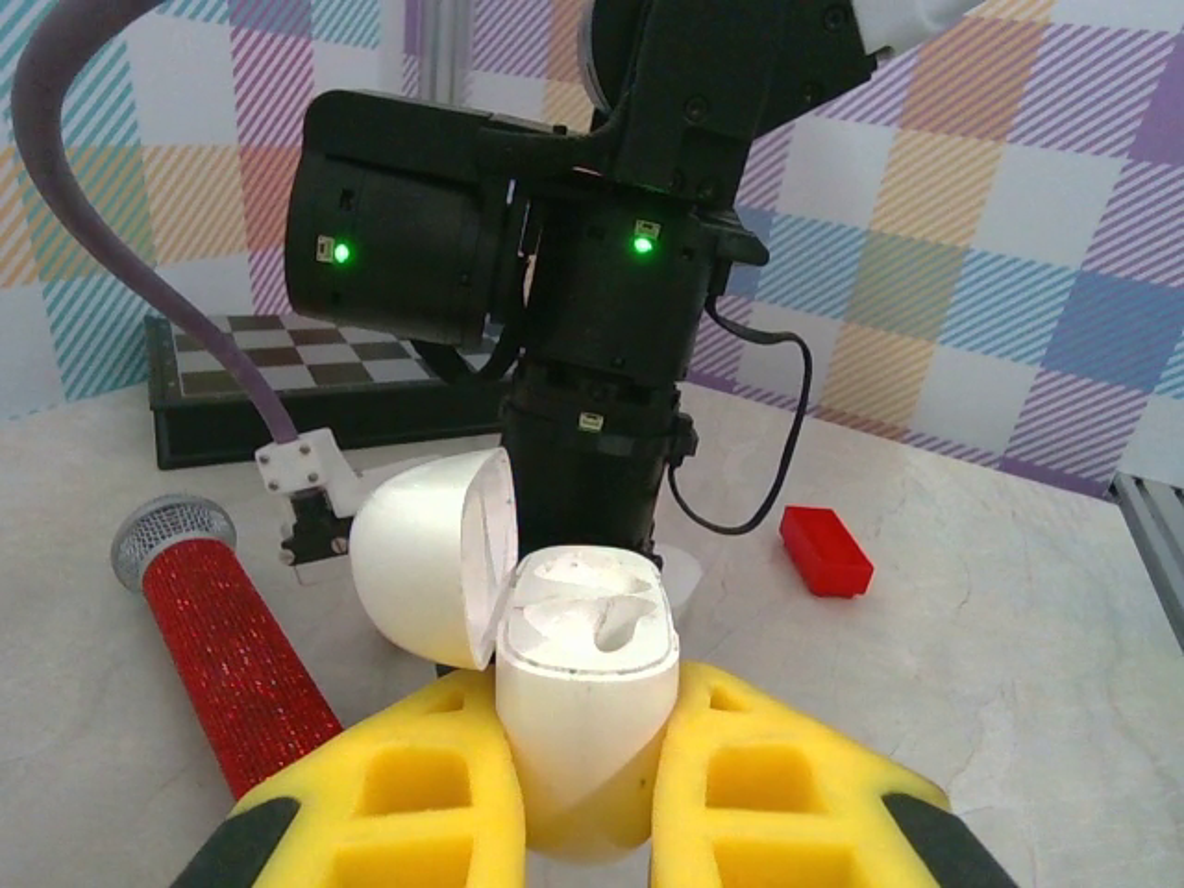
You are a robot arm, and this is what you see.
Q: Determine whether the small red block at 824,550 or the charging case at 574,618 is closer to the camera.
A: charging case
